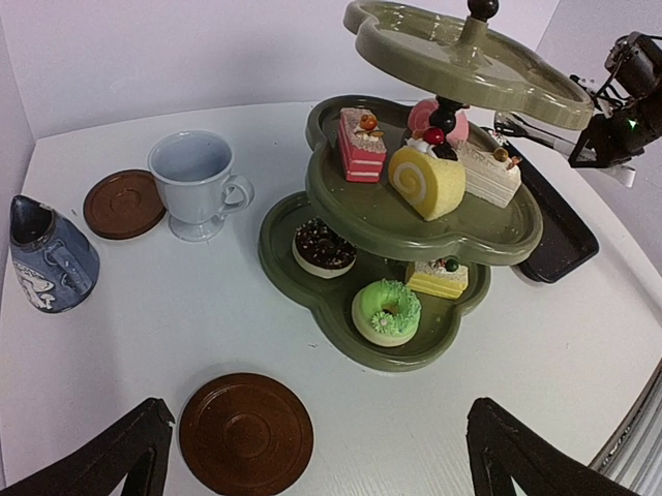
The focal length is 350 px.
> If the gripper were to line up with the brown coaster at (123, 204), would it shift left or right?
Left.
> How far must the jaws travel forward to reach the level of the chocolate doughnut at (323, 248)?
26.3 centimetres.
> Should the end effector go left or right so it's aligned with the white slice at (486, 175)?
Right.
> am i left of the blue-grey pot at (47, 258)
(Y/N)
N.
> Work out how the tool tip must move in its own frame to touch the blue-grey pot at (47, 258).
Left by 24.1 centimetres, down by 3.1 centimetres, forward by 15.3 centimetres.
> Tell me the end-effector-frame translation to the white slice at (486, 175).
Right by 14.4 centimetres, up by 2.1 centimetres, forward by 21.5 centimetres.
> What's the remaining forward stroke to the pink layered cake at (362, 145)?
20.4 centimetres.
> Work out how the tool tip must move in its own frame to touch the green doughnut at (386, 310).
Right by 6.5 centimetres, down by 11.9 centimetres, forward by 21.7 centimetres.
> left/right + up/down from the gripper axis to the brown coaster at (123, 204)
Left by 23.7 centimetres, down by 3.2 centimetres.
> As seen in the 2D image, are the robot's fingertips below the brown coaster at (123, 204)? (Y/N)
Y.
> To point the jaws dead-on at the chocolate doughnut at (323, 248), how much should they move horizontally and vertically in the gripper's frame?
Right by 0.3 centimetres, down by 7.3 centimetres.
